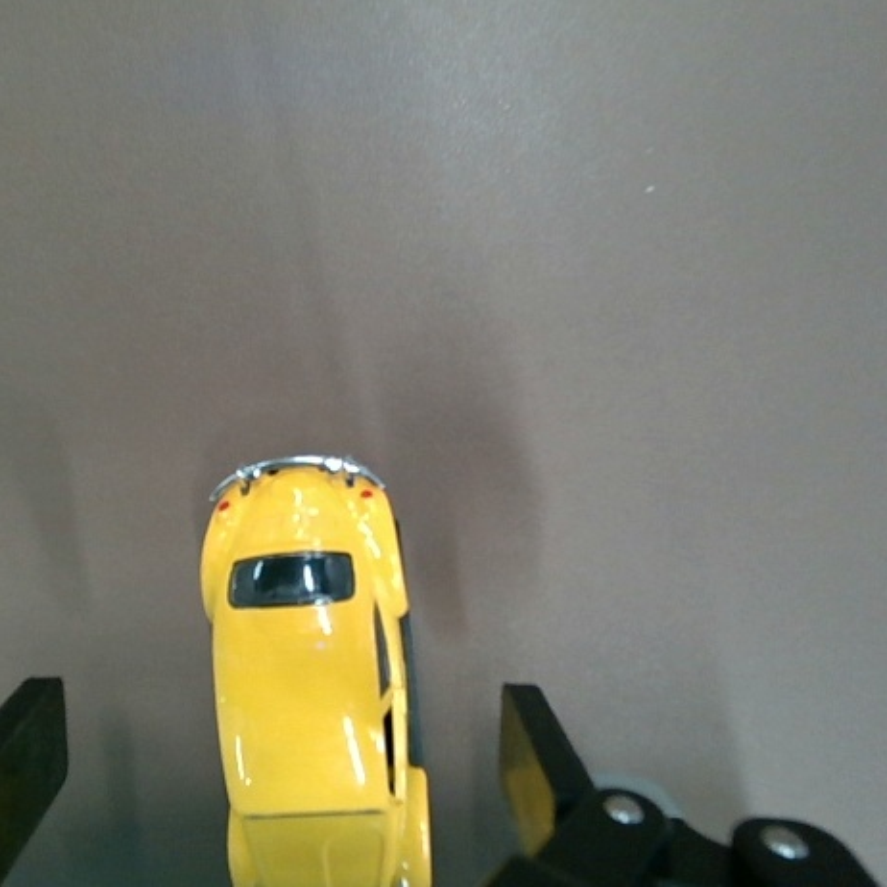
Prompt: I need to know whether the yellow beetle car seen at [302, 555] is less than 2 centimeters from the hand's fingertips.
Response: nope

